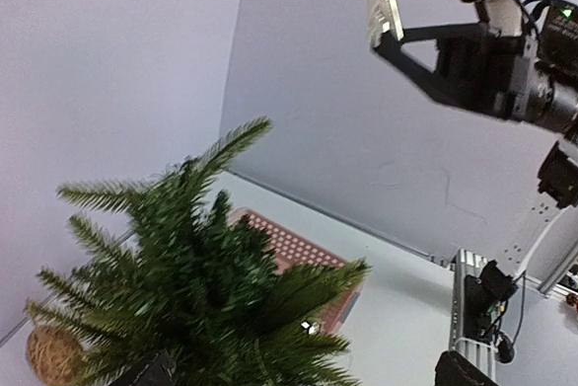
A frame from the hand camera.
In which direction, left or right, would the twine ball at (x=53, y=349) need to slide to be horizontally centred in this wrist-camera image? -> Right.
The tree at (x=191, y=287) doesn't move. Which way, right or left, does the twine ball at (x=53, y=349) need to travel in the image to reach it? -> Right.
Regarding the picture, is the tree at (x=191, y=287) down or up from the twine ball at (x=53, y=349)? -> Up.
